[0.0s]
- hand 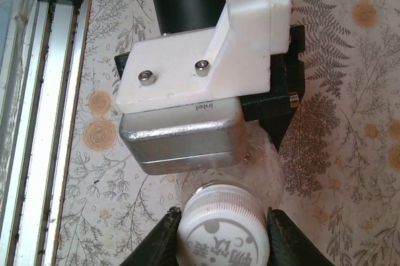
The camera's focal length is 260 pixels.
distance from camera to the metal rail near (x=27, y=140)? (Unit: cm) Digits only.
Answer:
30.8
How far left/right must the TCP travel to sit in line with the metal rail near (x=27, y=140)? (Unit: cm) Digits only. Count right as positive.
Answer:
-22.7
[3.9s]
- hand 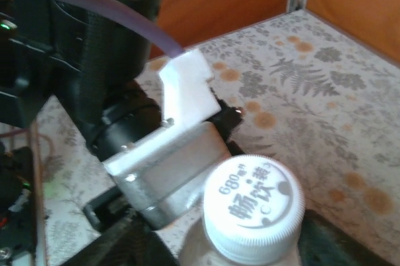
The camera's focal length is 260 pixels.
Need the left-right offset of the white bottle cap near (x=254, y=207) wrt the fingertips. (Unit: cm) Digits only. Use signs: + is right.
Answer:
0.9
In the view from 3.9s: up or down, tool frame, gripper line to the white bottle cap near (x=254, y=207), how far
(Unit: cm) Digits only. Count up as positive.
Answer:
2.1
